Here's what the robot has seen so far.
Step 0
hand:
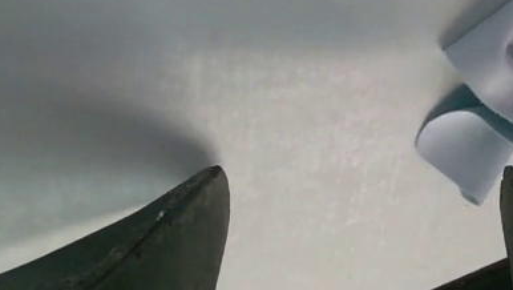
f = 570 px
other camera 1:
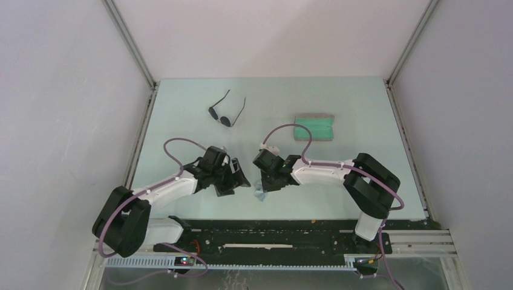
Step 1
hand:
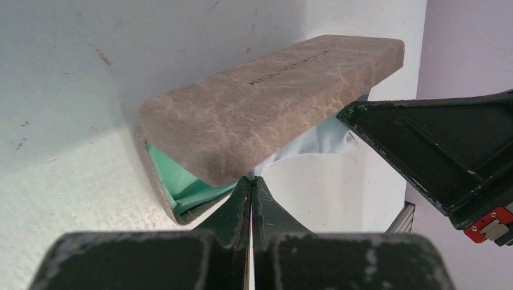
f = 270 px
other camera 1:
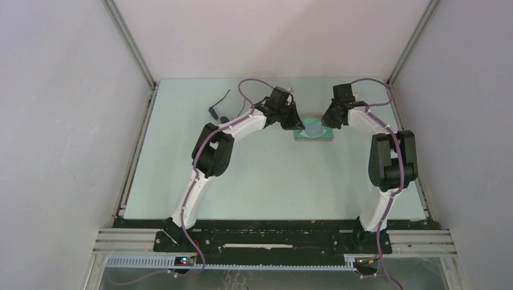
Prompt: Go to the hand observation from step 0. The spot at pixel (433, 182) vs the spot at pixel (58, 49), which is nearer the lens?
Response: Of the spot at pixel (433, 182) and the spot at pixel (58, 49), nearest the camera position is the spot at pixel (58, 49).

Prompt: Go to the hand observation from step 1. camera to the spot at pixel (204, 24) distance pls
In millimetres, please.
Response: Looking through the camera, the spot at pixel (204, 24) is about 164 mm away.

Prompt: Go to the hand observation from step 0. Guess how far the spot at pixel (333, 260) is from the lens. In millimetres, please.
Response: By my estimate, the spot at pixel (333, 260) is 206 mm from the camera.

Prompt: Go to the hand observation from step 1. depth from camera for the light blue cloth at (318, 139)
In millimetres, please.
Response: The z-distance from the camera to the light blue cloth at (318, 139) is 179 mm.

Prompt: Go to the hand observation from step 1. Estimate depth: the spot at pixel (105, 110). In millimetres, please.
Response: The spot at pixel (105, 110) is at a depth of 137 mm.

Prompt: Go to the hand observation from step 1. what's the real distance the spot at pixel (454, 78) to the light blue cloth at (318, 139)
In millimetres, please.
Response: Between the spot at pixel (454, 78) and the light blue cloth at (318, 139), the distance is 416 mm.

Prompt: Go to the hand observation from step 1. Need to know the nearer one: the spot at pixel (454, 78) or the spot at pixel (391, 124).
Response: The nearer to the camera, of the spot at pixel (454, 78) and the spot at pixel (391, 124), is the spot at pixel (391, 124).

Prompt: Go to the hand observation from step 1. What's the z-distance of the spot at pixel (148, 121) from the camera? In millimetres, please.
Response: Along the camera's viewing axis, the spot at pixel (148, 121) is 125 mm out.

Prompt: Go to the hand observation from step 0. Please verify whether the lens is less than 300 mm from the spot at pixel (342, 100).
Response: Yes

